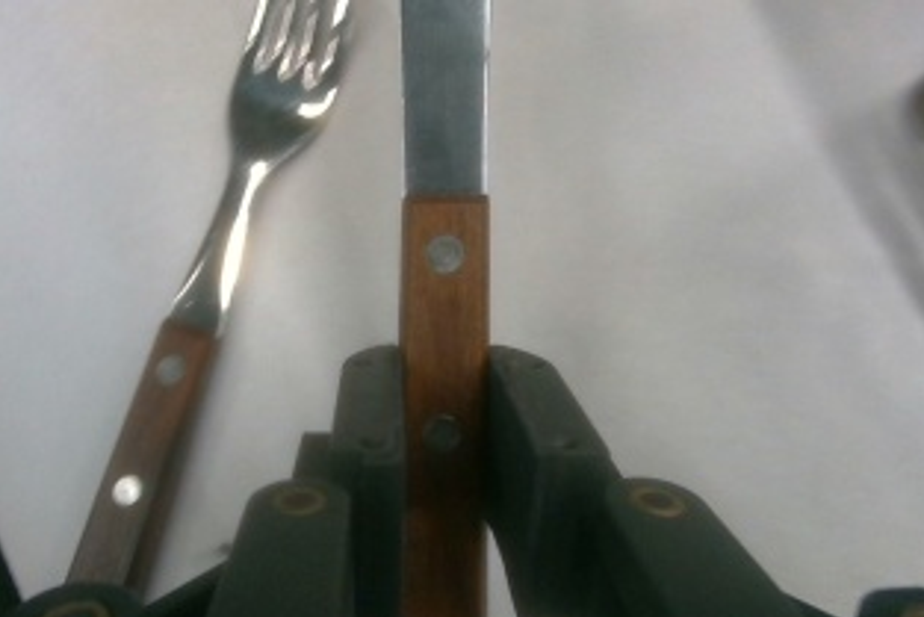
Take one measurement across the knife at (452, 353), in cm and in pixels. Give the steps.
Real size ≈ 1.1 cm
Edge pixels: (402, 353), (485, 354)
Size in pixels = sqrt((485 - 402)^2 + (354 - 353)^2) = 83 px
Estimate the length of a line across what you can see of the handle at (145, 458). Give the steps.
Real size ≈ 1.2 cm
Edge pixels: (116, 448), (169, 467)
Size in pixels = sqrt((169 - 116)^2 + (467 - 448)^2) = 56 px
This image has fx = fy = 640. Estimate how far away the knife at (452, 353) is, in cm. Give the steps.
Depth = focal length * real size / size in pixels = 640 * 1.1 / 83 = 8.5 cm
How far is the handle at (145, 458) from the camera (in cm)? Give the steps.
Depth = focal length * real size / size in pixels = 640 * 1.2 / 56 = 13.7 cm
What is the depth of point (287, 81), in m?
0.156
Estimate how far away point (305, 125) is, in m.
0.155
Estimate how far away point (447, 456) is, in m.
0.088
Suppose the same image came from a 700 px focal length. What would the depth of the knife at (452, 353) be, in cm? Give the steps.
Depth = focal length * real size / size in pixels = 700 * 1.1 / 83 = 9.3 cm
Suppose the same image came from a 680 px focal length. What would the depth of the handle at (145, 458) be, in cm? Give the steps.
Depth = focal length * real size / size in pixels = 680 * 1.2 / 56 = 14.6 cm
